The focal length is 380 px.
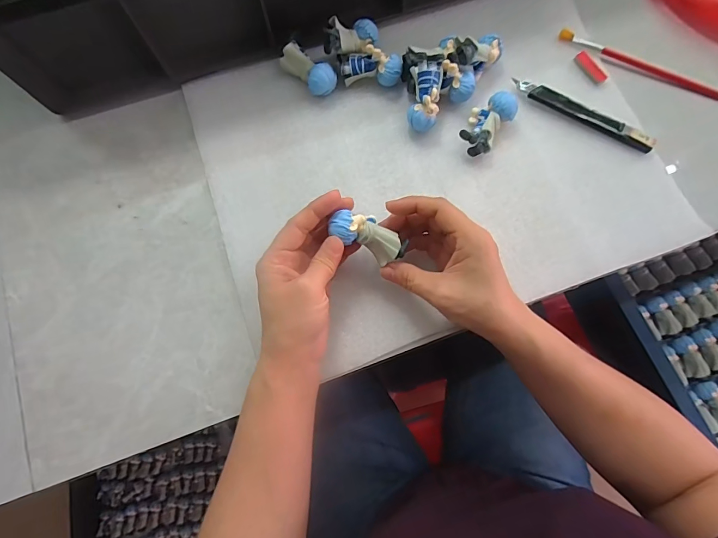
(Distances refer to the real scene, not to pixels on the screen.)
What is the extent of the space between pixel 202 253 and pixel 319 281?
0.446 ft

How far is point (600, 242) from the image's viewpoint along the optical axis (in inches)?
13.36

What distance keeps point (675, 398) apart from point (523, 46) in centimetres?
44.5

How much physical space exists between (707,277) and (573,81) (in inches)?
15.66

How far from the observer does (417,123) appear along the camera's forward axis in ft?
1.146

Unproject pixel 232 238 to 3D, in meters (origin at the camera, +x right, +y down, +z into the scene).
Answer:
(-0.111, -0.027, 0.337)

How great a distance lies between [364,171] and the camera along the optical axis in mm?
358

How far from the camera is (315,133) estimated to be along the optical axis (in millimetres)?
369

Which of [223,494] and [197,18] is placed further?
[197,18]

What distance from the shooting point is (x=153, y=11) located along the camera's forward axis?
313 mm

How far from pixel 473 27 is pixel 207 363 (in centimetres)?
42.1

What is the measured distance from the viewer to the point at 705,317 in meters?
0.544

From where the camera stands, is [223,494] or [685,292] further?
[685,292]

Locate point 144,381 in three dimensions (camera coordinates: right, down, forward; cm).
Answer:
(-17.7, 9.3, 31.5)

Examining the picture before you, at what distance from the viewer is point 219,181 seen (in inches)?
13.95

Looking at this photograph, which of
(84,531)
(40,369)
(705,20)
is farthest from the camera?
(84,531)

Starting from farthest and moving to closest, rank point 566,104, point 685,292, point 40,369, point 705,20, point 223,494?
point 685,292
point 705,20
point 566,104
point 40,369
point 223,494

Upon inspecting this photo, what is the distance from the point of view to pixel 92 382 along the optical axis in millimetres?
317

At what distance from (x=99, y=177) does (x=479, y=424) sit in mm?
528

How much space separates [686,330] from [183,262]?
65.7 centimetres

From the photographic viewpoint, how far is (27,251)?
349mm

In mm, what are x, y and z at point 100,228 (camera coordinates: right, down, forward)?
(-237, -37, 351)

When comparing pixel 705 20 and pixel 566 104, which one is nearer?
pixel 566 104
